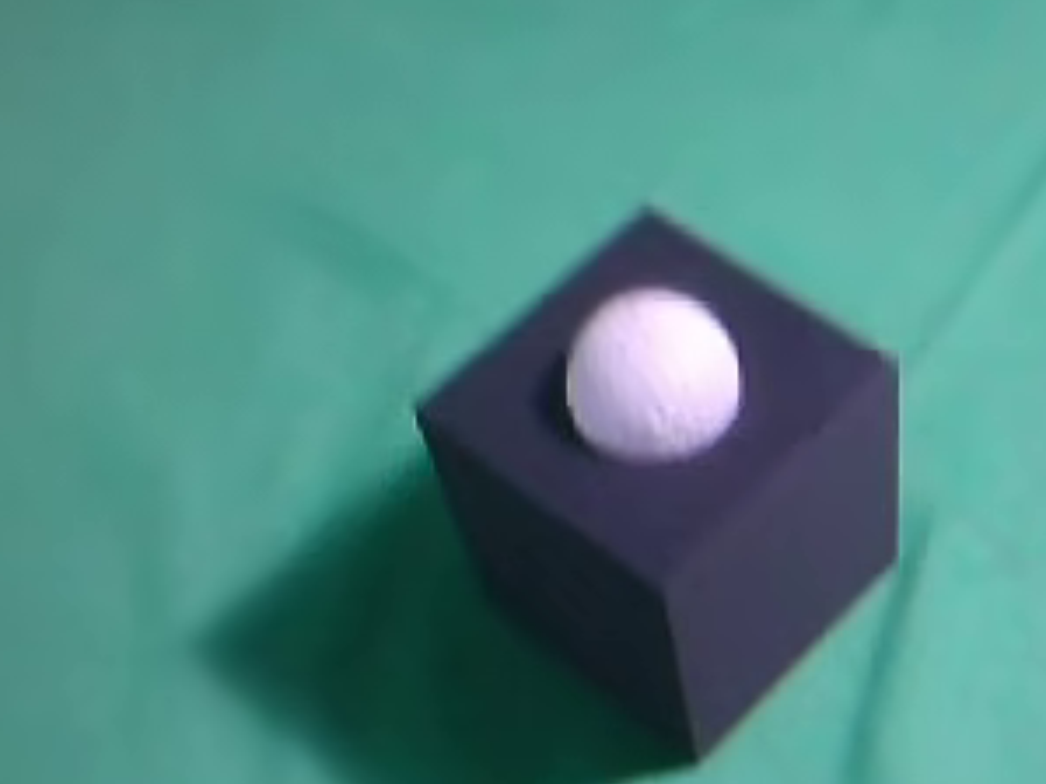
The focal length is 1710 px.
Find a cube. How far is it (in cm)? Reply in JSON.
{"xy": [711, 568], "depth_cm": 38.6}
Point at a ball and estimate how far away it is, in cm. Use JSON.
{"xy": [648, 376], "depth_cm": 38.2}
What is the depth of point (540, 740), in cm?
45.4
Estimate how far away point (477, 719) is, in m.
0.460
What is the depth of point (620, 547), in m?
0.379
